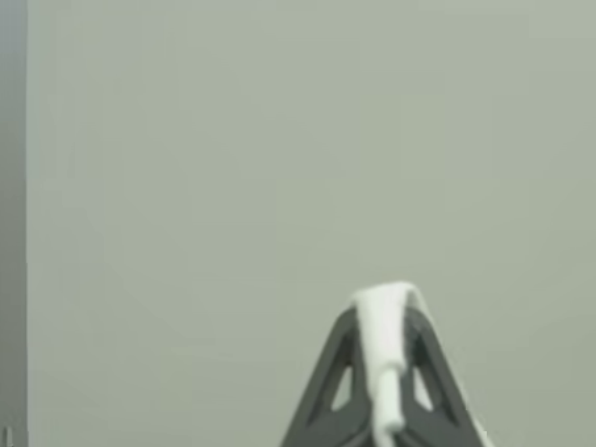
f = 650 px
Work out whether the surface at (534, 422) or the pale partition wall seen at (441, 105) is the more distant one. The surface at (534, 422)
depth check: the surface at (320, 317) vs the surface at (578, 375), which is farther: The surface at (578, 375)
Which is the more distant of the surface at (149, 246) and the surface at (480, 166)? The surface at (480, 166)
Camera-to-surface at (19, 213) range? Around 0.482 metres
